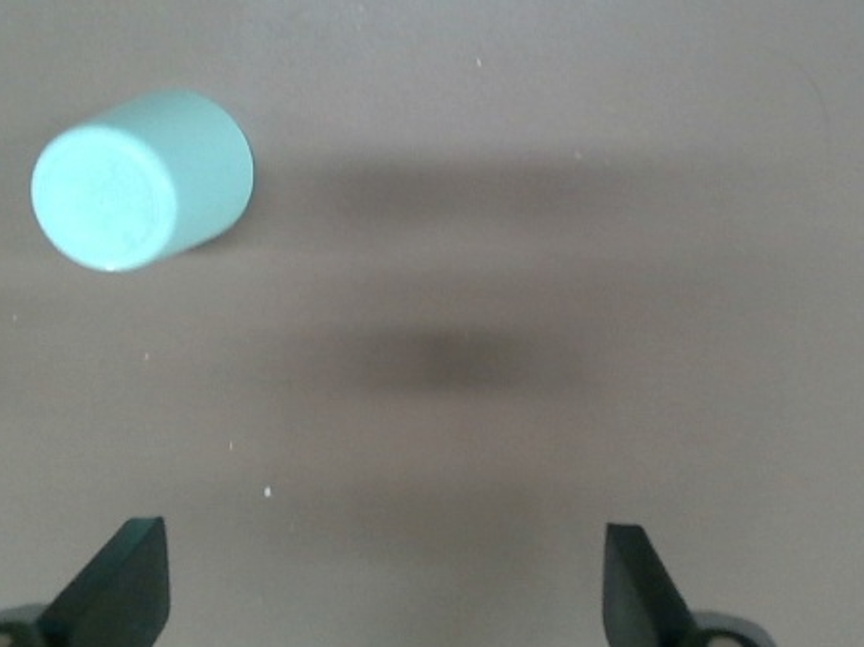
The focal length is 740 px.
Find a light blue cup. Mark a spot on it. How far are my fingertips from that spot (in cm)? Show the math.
Where the fingertips would meet: pixel (392, 540), depth ≈ 16.4 cm
Light blue cup: pixel (144, 180), depth ≈ 27.7 cm
Forward = object depth - fingertip depth = 27.7 - 16.4 = 11.3 cm
Right of the fingertips ≈ -10.0 cm
Down from the fingertips ≈ -9.4 cm
Distance = √(forward² + right² + down²) = √(11.3² + (-10.0)² + (-9.4)²) = 17.8 cm
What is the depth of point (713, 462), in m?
0.405
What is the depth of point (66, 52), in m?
0.343
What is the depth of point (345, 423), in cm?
39.8
